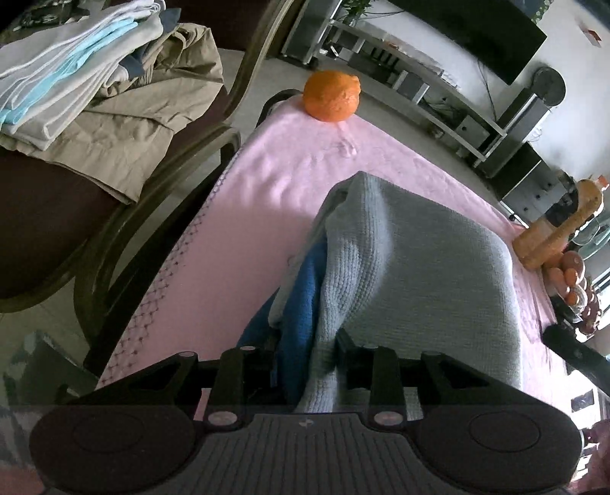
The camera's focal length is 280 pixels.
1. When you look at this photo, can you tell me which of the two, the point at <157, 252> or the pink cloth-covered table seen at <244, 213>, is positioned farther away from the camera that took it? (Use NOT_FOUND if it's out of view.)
I think the pink cloth-covered table seen at <244, 213>.
